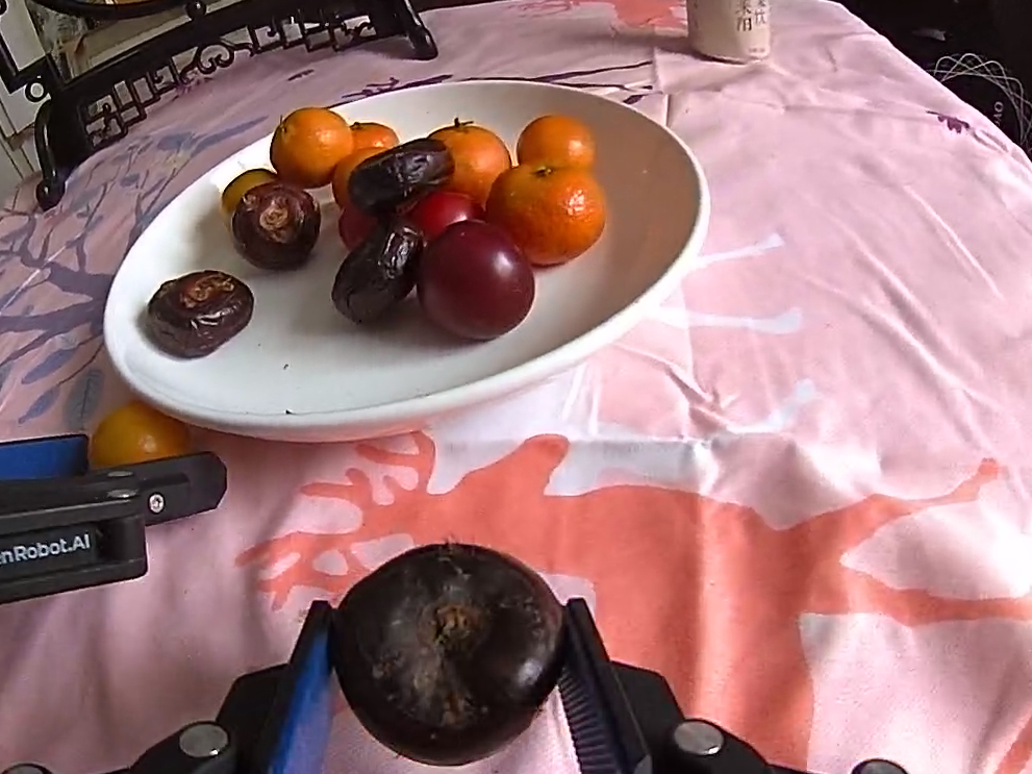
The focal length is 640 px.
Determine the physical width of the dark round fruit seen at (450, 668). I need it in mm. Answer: Roughly 41 mm.
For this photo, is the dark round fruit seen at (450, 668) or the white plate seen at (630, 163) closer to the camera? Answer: The dark round fruit.
